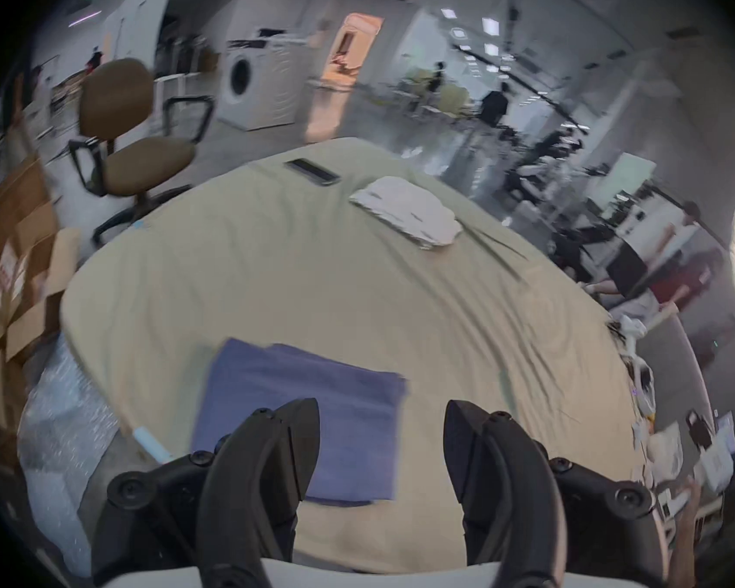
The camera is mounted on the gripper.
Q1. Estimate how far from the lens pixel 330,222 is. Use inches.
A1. about 19.1 in

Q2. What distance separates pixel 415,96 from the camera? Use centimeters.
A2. about 425.7 cm

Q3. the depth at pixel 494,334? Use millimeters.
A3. about 452 mm

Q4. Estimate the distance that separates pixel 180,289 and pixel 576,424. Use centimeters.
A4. about 82.2 cm

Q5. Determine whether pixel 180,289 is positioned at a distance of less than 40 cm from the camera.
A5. yes

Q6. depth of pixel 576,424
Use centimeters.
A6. about 37.8 cm

